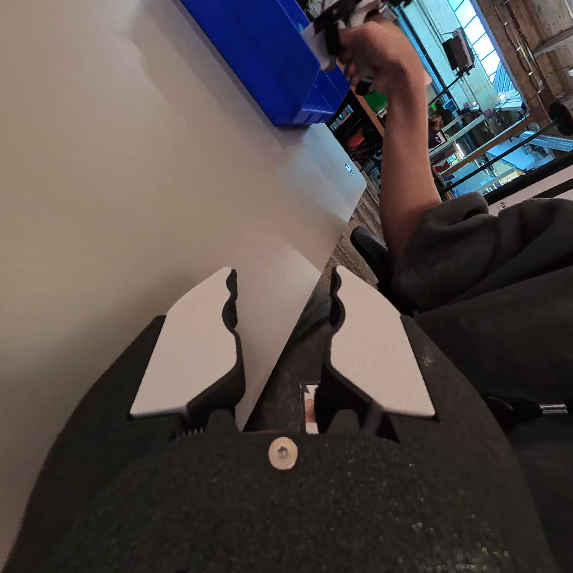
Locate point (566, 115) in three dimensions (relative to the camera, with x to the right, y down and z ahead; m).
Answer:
(2.907, -1.772, 2.498)

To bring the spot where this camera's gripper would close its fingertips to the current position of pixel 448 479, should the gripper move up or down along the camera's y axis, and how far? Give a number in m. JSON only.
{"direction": "down", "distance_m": 0.046}

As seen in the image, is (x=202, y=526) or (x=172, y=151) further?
(x=172, y=151)

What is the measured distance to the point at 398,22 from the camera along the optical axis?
418.3 centimetres

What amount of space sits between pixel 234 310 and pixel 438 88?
6.630m

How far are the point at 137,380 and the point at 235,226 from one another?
178 mm

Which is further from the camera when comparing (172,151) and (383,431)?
(172,151)

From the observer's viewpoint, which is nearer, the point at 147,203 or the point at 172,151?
the point at 147,203

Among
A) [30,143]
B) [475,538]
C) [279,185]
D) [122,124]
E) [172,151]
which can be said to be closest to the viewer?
[475,538]

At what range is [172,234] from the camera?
17.5 cm

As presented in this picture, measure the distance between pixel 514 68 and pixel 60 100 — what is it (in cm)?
751.5

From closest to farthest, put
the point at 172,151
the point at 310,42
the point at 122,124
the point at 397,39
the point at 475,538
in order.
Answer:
the point at 475,538, the point at 122,124, the point at 172,151, the point at 397,39, the point at 310,42

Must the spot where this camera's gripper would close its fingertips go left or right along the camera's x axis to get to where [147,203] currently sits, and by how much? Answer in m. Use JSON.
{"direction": "left", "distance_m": 0.098}

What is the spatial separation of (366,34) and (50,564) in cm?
54.2

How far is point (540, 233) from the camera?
29.0cm

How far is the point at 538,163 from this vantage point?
4833 mm

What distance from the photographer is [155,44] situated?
262 mm

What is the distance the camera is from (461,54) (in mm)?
1914

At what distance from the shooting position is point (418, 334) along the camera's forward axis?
8.3 cm

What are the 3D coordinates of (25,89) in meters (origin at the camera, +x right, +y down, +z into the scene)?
(-0.160, -0.121, 0.148)

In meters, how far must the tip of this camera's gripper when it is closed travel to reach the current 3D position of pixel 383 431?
0.097

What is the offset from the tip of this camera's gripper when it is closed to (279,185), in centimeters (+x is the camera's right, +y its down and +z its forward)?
(-0.8, -12.3, 17.4)

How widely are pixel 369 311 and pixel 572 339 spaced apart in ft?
0.788

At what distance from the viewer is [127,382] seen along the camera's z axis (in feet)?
0.219

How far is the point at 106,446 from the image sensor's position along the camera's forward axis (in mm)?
54

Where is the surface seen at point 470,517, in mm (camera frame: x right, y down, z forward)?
(31, 39, 41)
